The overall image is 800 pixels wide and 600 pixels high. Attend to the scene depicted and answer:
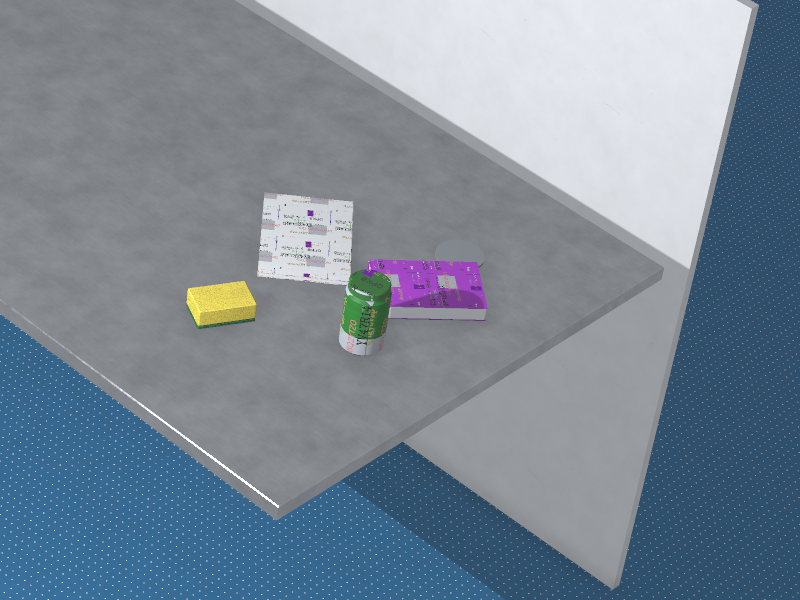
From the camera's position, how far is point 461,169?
4.82 meters

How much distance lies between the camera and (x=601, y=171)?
4.77 metres

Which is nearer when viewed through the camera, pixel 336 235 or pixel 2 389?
pixel 336 235

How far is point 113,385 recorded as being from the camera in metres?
4.23

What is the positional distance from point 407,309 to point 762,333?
1659 millimetres

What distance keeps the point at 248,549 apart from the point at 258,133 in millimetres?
852

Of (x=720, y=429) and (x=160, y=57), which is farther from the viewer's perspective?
(x=720, y=429)

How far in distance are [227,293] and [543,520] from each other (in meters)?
1.13

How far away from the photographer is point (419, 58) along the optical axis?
196.10 inches

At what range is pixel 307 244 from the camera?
456.7cm

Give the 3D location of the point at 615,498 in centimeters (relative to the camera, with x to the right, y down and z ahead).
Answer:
(41.0, 37.7, 509.1)

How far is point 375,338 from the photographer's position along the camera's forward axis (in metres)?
4.34

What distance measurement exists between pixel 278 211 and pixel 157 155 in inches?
10.31

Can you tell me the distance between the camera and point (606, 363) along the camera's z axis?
4960 millimetres

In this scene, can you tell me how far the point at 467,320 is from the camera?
14.671 ft

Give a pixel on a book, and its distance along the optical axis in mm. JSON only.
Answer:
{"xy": [306, 239], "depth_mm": 4578}

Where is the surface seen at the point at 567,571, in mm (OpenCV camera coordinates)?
(327, 530, 5226)

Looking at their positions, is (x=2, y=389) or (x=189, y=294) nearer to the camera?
(x=189, y=294)
